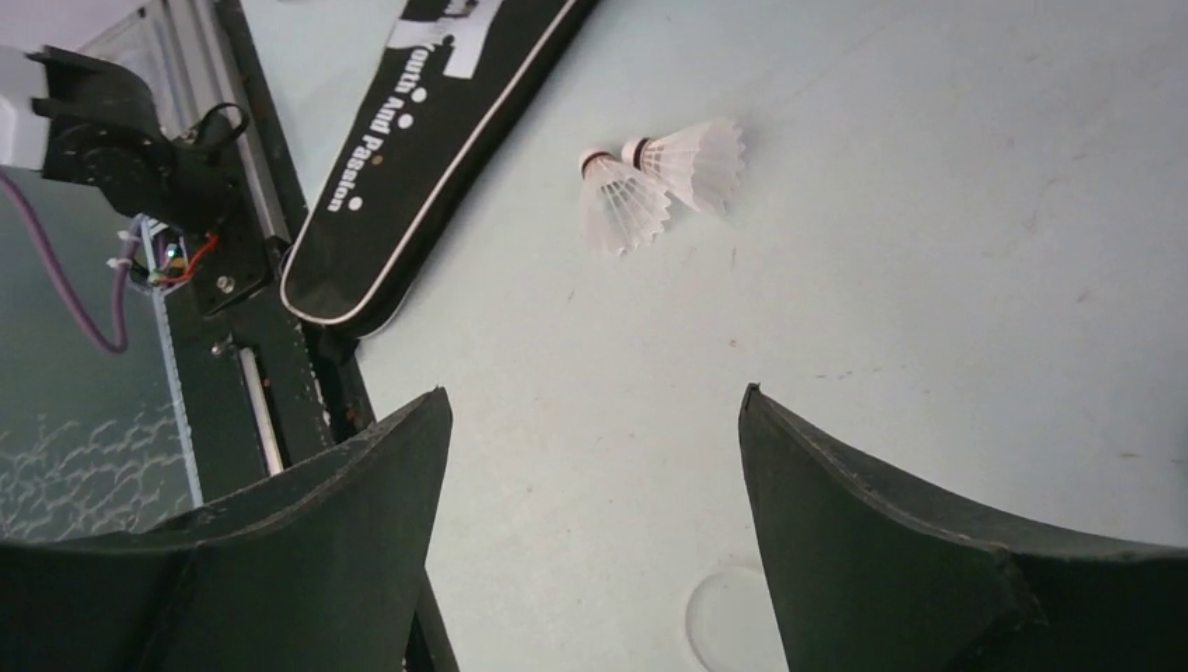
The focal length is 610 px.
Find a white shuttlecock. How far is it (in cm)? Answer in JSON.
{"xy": [691, 160], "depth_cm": 37.1}
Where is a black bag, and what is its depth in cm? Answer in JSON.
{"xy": [472, 52], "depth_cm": 47.4}
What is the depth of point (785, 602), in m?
0.115
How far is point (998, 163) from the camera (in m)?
0.372
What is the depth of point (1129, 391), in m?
0.321
